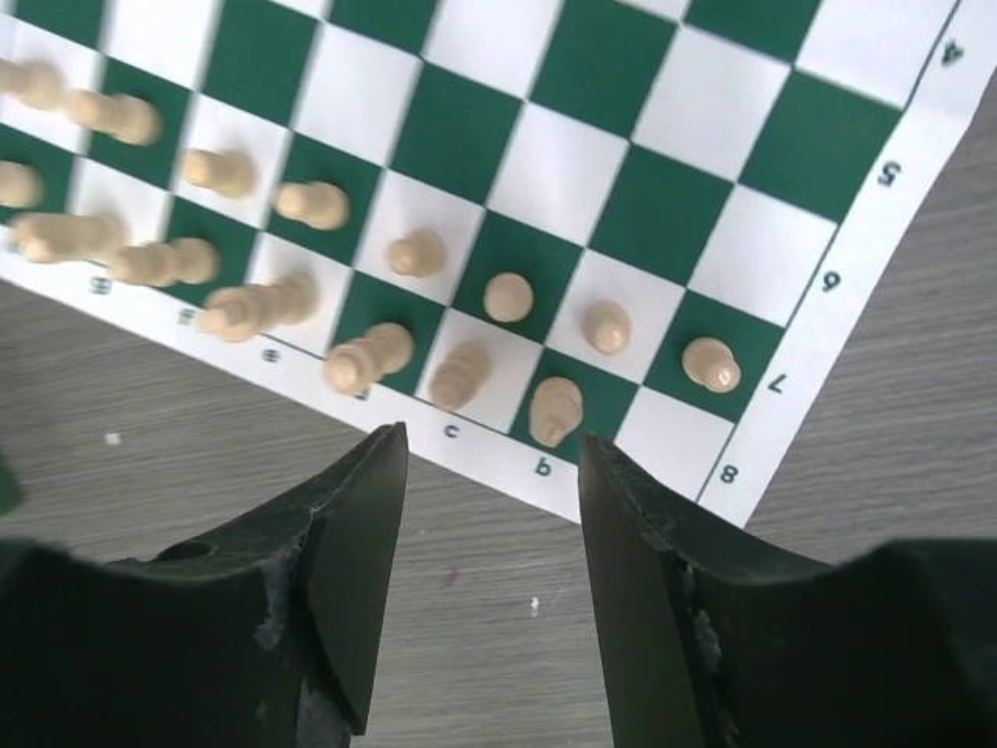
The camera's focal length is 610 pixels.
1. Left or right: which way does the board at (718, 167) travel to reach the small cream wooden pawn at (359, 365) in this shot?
left
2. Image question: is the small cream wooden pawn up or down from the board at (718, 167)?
down
